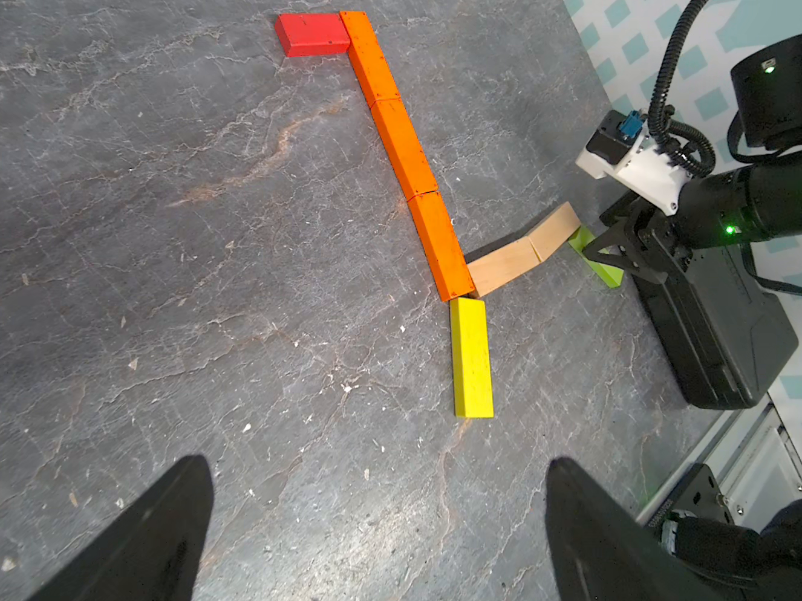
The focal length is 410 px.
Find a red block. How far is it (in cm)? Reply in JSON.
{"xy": [311, 34], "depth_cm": 35.2}
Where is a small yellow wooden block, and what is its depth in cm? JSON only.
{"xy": [468, 311], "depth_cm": 34.2}
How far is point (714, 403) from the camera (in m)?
0.442
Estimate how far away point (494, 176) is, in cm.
43.0
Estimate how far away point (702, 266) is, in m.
0.455
